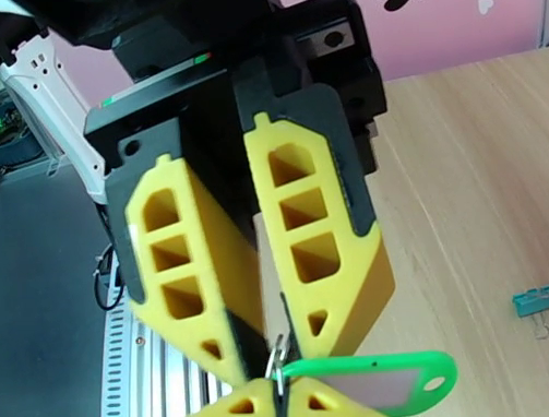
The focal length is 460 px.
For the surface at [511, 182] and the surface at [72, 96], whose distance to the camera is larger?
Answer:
surface at [511, 182]
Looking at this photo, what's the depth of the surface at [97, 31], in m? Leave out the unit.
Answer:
0.09
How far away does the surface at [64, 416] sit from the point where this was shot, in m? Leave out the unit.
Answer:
0.47
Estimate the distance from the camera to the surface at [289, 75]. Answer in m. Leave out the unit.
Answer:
0.12
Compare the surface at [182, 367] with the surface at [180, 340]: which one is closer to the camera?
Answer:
surface at [180, 340]
